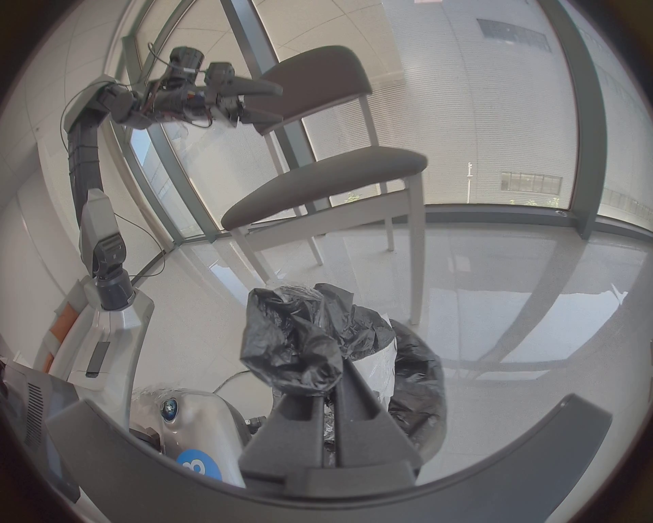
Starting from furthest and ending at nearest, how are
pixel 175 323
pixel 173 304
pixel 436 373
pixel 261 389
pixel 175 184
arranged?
pixel 175 184 > pixel 173 304 > pixel 175 323 > pixel 261 389 > pixel 436 373

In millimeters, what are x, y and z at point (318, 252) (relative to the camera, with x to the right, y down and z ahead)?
(-38, -42, 812)

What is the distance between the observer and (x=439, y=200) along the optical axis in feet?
2.585

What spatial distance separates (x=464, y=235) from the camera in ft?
2.165

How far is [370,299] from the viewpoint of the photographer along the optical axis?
23.42 inches

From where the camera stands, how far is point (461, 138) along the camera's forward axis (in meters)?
0.556

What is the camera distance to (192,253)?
1.738 metres

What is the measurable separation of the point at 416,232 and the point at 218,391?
75.8 cm

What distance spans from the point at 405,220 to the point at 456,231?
0.264m

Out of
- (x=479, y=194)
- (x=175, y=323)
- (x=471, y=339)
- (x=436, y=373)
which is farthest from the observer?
(x=175, y=323)

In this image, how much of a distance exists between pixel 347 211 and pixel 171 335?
3.805 feet

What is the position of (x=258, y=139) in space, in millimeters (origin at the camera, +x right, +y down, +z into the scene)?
(-432, -770, 945)

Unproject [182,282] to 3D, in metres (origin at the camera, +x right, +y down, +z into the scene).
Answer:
(-1.220, 0.180, 1.240)

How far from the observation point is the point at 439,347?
389mm

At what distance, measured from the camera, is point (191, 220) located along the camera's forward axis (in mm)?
1901

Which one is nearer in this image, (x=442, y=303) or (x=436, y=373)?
(x=436, y=373)

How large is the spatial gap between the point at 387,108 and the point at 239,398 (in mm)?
1250

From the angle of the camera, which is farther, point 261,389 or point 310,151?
point 310,151

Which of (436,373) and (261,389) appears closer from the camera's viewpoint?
(436,373)

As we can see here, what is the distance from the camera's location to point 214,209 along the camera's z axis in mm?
1616

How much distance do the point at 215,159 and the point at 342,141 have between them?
1064mm

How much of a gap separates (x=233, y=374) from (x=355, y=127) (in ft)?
3.822

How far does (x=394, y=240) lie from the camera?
0.796m
